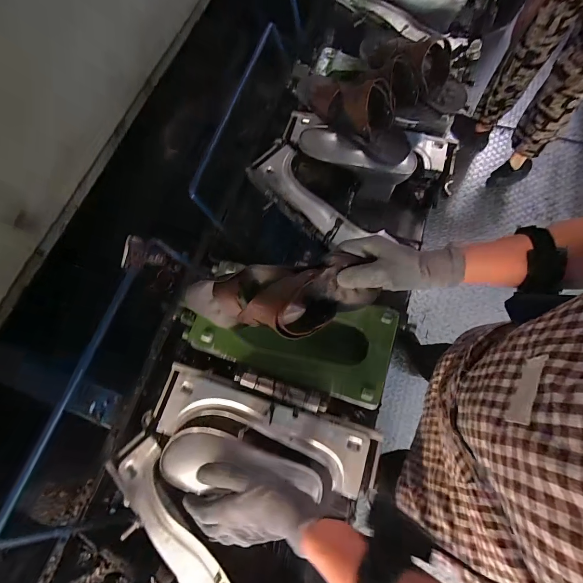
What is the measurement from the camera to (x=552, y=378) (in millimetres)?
233

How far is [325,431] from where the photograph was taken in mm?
483

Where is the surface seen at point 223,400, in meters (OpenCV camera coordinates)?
(-0.110, 0.177, 0.493)

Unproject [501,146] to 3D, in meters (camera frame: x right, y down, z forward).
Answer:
(1.202, -0.829, 1.745)

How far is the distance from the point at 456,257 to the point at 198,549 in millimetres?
547

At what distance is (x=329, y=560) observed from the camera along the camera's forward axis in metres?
0.311

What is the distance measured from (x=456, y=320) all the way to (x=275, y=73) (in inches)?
47.90

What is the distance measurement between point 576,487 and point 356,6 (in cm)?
113.3

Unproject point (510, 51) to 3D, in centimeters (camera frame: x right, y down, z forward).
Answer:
(97.3, -106.7, 135.3)

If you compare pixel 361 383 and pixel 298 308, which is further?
pixel 361 383

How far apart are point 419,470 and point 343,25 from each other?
1.229 m

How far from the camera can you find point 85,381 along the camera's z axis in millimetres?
772

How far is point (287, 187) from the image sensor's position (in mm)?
621

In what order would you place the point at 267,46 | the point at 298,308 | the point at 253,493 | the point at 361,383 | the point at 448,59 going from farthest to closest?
1. the point at 267,46
2. the point at 448,59
3. the point at 361,383
4. the point at 298,308
5. the point at 253,493

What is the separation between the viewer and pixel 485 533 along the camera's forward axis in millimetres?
361

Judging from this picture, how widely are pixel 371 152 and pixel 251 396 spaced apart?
53.6cm

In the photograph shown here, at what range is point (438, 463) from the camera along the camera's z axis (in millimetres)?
513

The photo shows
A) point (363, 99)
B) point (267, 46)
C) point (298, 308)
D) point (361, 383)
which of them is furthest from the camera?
point (267, 46)

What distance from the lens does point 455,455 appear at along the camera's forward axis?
16.61 inches

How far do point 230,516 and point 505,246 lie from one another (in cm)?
47.9

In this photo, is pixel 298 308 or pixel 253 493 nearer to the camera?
pixel 253 493

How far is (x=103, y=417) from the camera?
0.747 m

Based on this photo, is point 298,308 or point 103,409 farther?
point 103,409
